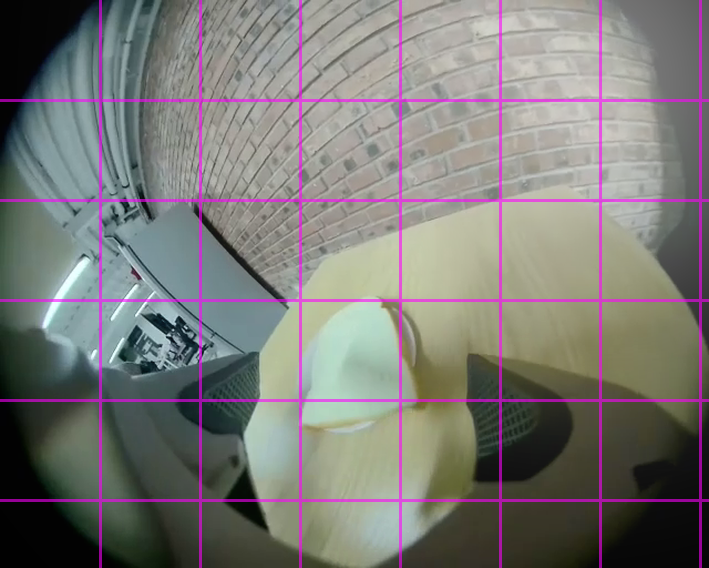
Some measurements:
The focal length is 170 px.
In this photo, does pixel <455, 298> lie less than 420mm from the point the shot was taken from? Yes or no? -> yes
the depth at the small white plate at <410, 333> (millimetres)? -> about 162mm
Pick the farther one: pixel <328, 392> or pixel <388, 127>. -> pixel <388, 127>
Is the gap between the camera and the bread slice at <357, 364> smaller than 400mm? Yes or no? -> yes
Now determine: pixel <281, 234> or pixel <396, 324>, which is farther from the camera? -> pixel <281, 234>
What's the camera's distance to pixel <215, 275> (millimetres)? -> about 1013mm
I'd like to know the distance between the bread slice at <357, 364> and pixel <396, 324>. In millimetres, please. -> about 63mm
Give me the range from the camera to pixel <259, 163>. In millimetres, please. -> about 555mm
